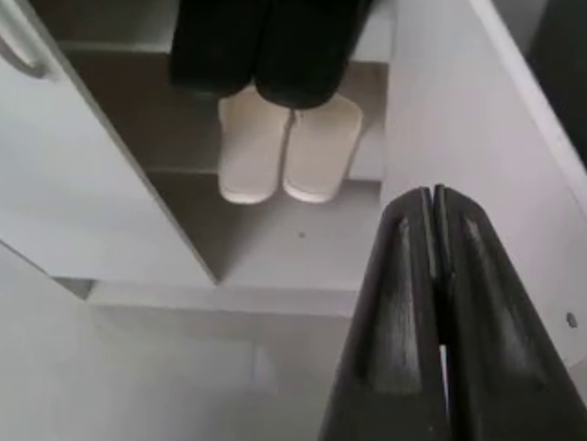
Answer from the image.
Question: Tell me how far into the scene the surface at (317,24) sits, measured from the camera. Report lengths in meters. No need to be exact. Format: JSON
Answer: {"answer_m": 0.56}

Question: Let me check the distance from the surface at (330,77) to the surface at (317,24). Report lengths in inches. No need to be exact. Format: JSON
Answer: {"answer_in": 2}

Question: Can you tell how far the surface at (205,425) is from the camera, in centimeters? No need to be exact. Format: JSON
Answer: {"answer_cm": 107}

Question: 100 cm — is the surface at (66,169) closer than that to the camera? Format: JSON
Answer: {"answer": true}

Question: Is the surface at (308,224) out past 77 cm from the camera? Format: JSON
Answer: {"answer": true}

